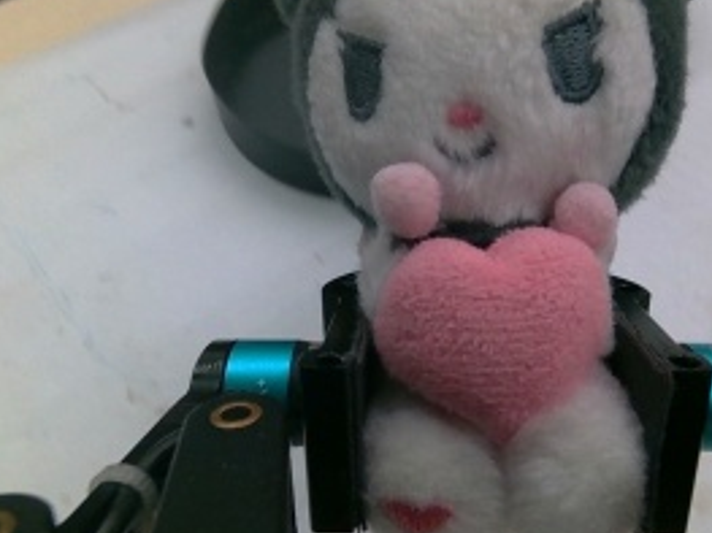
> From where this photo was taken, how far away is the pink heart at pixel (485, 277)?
Around 7.6 centimeters.
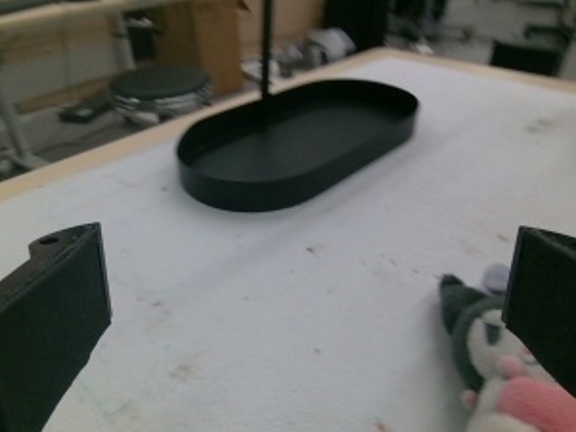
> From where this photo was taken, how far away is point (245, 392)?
Around 21.3 centimeters.
